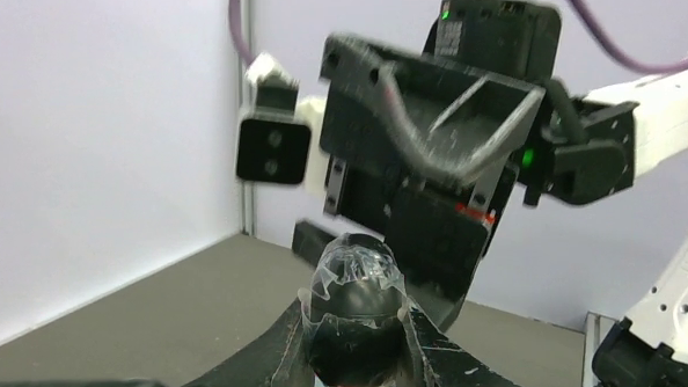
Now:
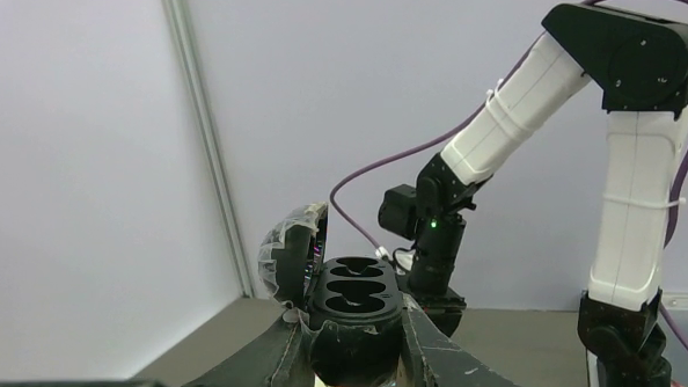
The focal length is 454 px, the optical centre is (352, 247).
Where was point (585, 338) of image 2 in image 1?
[599, 369]
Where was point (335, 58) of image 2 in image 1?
[401, 5]
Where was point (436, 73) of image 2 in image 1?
hidden
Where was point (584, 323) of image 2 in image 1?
[603, 356]
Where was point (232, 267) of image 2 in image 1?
[237, 199]
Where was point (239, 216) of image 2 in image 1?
hidden
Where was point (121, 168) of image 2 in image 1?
[146, 69]
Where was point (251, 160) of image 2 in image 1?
hidden
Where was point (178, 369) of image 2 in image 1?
[165, 293]
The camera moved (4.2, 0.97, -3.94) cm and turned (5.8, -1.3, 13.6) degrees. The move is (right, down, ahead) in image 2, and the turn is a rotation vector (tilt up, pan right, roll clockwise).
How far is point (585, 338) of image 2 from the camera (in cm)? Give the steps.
In image 1: (599, 369)
Lens distortion: small
Corrected for the turn = (599, 369) rotated by (-5.8, 1.3, -13.6) degrees = (648, 355)
Shift in x = 648 - 585 = 63 px
Pixels from centre = 648 - 352 = 296 px
Depth = (focal length × move right - pixels from centre × move ahead) / shift = (454 × 4.2 - 296 × (-3.94)) / 63 = (1906.8 - (-1166.24)) / 63 = 3073.04 / 63 = 48.8 cm
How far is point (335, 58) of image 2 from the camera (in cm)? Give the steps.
In image 1: (401, 5)
Lens distortion: small
Corrected for the turn = (401, 5) rotated by (-5.8, 1.3, -13.6) degrees = (358, 55)
Shift in x = 358 - 335 = 23 px
Pixels from centre = 358 - 352 = 6 px
Depth = (focal length × move right - pixels from centre × move ahead) / shift = (454 × 4.2 - 6 × (-3.94)) / 23 = (1906.8 - (-23.64)) / 23 = 1930.44 / 23 = 83.9 cm
